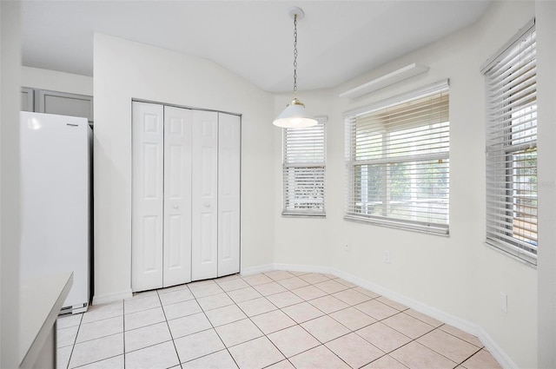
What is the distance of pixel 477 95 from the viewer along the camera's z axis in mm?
2184

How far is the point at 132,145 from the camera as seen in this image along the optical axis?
2980 millimetres

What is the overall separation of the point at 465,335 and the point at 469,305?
25 centimetres

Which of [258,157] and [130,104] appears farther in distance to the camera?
[258,157]

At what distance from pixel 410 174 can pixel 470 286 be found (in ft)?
3.71

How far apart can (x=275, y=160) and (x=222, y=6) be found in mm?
2023

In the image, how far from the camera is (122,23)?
2.64 metres

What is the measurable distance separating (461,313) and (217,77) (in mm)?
3646

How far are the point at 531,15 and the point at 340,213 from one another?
2524mm

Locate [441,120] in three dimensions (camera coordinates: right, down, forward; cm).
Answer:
(155, -61, 252)

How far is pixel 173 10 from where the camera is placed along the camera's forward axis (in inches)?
97.0

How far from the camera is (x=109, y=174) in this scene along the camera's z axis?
283cm

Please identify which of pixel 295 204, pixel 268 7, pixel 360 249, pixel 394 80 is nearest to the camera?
pixel 268 7

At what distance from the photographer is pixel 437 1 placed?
202 centimetres

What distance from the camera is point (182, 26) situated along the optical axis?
2.70 metres

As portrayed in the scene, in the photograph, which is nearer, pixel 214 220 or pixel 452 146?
pixel 452 146

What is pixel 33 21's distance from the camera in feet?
8.41

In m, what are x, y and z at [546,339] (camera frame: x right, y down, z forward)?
(0.75, 0.43, 0.74)

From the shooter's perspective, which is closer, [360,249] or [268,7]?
[268,7]

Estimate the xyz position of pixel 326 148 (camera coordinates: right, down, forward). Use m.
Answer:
(0.68, -0.51, 3.74)

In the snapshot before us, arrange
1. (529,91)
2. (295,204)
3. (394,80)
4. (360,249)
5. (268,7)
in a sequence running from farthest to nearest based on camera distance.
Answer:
1. (295,204)
2. (360,249)
3. (394,80)
4. (268,7)
5. (529,91)

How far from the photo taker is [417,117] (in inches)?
107

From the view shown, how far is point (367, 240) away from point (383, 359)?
1451mm
